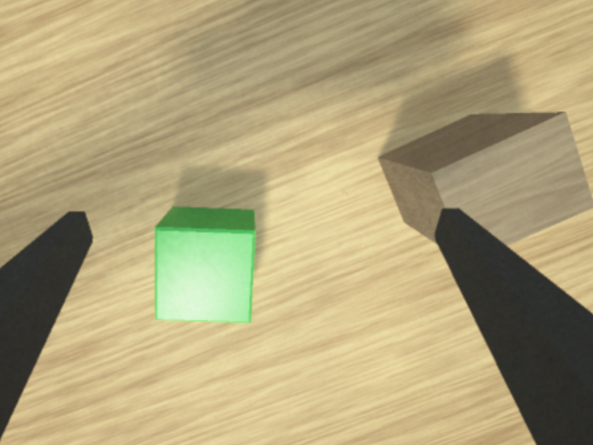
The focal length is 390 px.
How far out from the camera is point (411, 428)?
26.2 centimetres

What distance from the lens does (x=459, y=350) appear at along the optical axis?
0.25 meters

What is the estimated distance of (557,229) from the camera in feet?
0.78

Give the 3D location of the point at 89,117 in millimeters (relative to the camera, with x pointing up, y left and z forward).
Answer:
(55, 108, 190)

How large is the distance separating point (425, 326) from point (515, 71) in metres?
0.15

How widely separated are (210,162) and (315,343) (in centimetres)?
12.2

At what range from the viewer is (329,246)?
225 mm

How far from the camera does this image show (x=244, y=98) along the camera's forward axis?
19.8 cm

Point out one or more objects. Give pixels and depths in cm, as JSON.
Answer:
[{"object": "block", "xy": [491, 174], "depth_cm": 15.7}, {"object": "cube", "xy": [204, 265], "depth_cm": 17.2}]

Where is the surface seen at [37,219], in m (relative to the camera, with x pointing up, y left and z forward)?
(0.001, 0.141, 0.200)

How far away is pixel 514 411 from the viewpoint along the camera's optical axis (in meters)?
0.27

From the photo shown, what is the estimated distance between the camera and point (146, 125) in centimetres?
19.5

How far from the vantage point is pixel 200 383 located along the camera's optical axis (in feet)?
0.78
